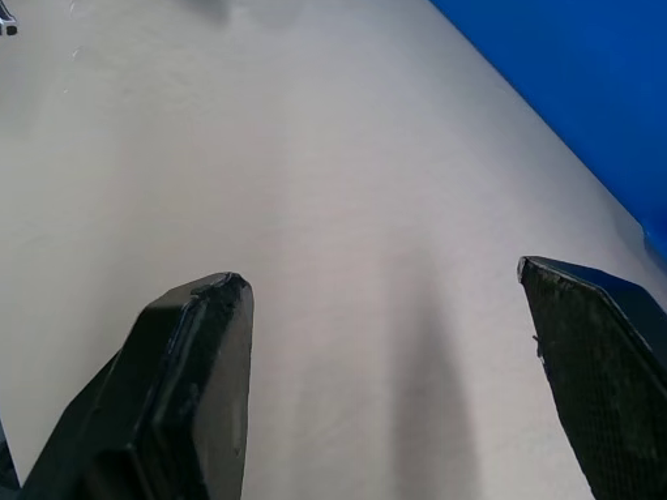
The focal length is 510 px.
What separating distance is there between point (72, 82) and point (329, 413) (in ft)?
0.509

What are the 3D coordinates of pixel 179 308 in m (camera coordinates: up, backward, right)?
(-0.008, -0.071, -0.021)

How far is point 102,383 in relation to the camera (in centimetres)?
6.3

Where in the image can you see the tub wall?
[607,75]

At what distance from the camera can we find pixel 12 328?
5.63 inches

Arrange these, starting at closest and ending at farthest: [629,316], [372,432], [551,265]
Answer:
1. [629,316]
2. [551,265]
3. [372,432]

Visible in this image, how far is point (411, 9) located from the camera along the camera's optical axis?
0.223 metres

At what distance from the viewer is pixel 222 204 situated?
0.548 ft

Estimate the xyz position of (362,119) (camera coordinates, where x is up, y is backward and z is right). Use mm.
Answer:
(48, -189, 11)

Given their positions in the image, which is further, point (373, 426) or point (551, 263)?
point (373, 426)

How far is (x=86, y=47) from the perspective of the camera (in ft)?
0.667

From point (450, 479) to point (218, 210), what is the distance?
0.105 meters

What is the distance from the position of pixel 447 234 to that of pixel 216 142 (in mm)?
86

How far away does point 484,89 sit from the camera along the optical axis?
0.200m

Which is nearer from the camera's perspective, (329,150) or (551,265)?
(551,265)

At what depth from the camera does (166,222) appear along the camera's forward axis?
16.3cm

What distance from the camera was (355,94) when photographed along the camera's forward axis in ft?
0.644
